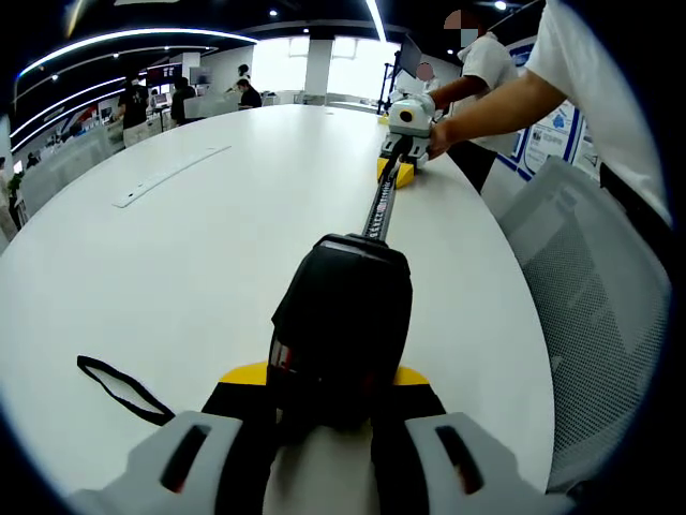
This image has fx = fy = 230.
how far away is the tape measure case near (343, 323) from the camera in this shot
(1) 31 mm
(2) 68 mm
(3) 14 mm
2
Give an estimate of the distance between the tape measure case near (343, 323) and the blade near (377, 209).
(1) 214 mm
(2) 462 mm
1
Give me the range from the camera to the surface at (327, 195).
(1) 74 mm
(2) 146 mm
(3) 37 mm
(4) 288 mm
4
